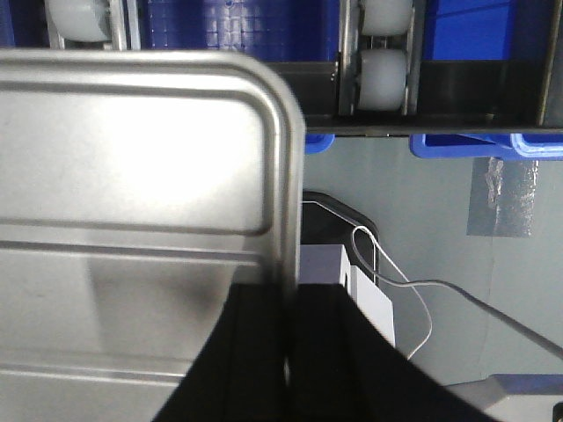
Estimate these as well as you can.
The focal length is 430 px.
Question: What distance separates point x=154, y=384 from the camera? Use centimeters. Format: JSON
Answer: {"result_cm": 15.5}

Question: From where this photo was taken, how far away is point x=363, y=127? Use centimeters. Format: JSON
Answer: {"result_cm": 21.5}

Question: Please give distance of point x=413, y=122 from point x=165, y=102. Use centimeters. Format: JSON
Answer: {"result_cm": 13.8}

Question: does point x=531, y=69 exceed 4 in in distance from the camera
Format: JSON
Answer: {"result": true}

